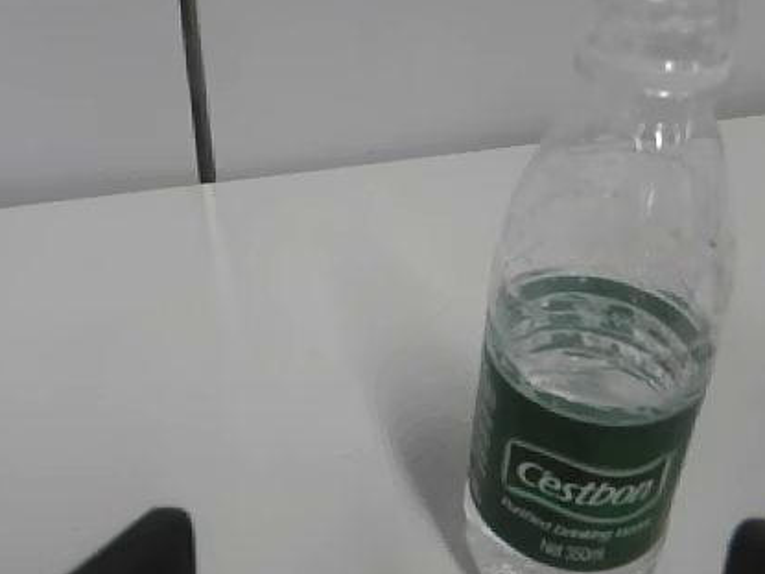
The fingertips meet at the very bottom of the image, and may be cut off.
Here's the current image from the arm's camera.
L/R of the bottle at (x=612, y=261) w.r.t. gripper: right
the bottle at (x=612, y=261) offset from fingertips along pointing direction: 96 millimetres
